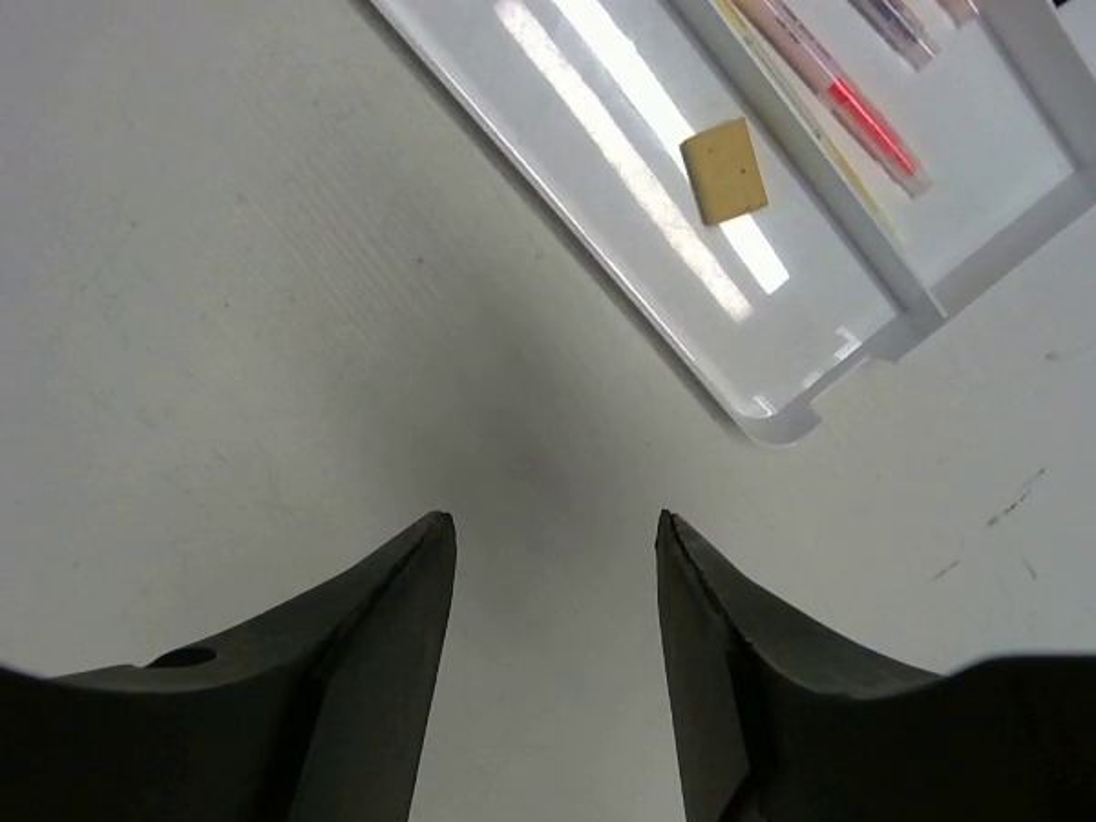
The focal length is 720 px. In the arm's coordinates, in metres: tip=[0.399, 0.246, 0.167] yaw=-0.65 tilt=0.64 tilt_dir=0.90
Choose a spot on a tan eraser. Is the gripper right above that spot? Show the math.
Tan eraser: pixel (720, 154)
Going straight down, the gripper lands at: (565, 400)
Gap right in the image ≈ 0.056 m
Gap up in the image ≈ 0.094 m
Image right, in the arm's axes = (cos(yaw), sin(yaw)) = (cos(-0.65), sin(-0.65)) = (0.796, -0.605)
Image up, in the arm's axes = (-sin(yaw), cos(yaw)) = (0.605, 0.796)
Move = gap right × image right + gap up × image up = 0.056 × (0.796, -0.605) + 0.094 × (0.605, 0.796) = (0.101, 0.041) m
Target = tip + move = (0.399, 0.246) + (0.101, 0.041) = (0.500, 0.287) m
Length of the move = √(0.101² + 0.041²) = 0.109 m
Lined up (within 0.02 m)? 0.109 ≥ 0.02, so no
